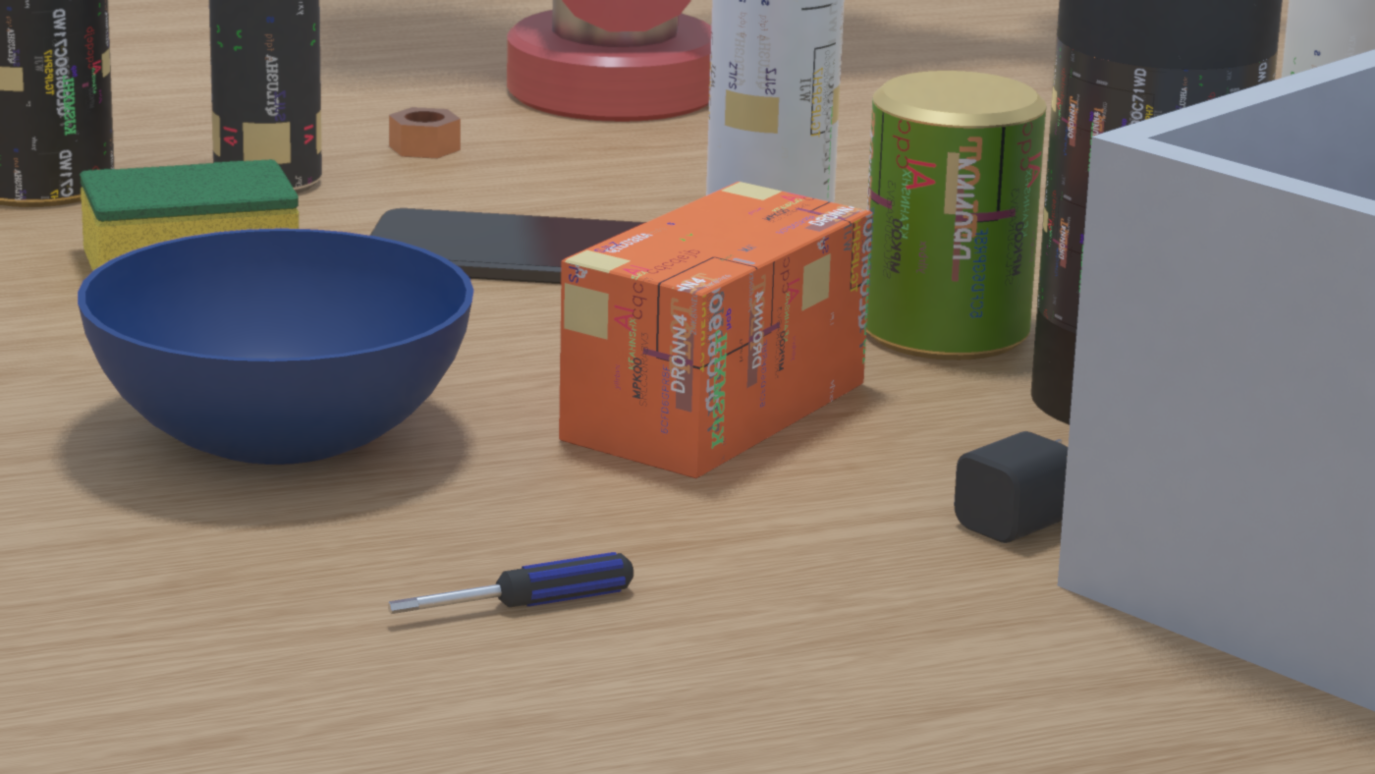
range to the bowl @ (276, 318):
4.4 feet
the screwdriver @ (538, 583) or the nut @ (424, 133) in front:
The screwdriver
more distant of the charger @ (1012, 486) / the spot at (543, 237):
The spot at (543, 237)
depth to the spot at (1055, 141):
4.2 feet
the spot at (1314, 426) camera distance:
3.5 feet
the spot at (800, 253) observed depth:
4.2 feet
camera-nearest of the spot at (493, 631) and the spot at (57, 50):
The spot at (493, 631)
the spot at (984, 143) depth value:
4.4 feet
